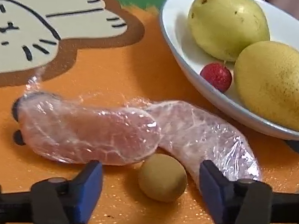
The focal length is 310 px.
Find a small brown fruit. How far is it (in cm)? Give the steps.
Pixel: (162, 177)
Edge pixels: (147, 196), (177, 160)
Size in pixels = √((177 - 147)² + (196 - 160)²) = 47 px
True size ≈ 2.6 cm
Depth = focal length · true size / size in pixels = 310 · 2.6 / 47 = 17.1 cm
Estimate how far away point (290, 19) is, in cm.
32.6
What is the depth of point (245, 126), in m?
0.214
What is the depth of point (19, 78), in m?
0.212
